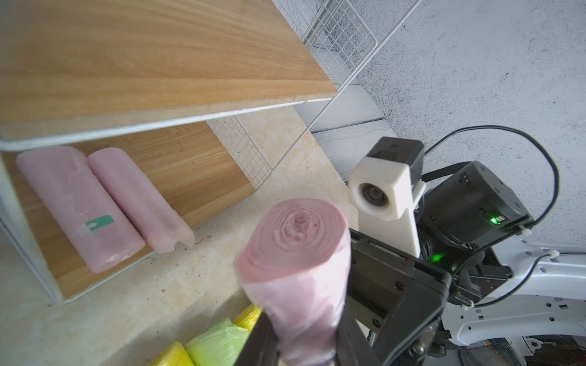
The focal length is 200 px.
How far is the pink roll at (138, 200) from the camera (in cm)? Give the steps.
Actual size ≈ 13.9 cm
Edges: (97, 151), (175, 243)
Size in the image = √((175 - 97)² + (243 - 151)²) = 121 px
Distance = focal length × actual size / size in the image = 200 × 13.9 / 121 = 23.0 cm
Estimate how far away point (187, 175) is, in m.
0.348
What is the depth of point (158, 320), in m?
0.251
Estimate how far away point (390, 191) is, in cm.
11.2
